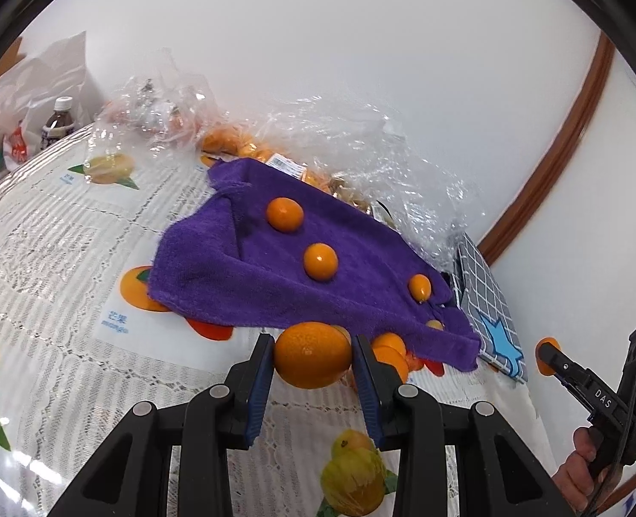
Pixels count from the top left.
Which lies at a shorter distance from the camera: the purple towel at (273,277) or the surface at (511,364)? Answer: The purple towel at (273,277)
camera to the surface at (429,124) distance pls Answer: Approx. 48.6 cm
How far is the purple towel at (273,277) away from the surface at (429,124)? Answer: Approx. 51.9 cm
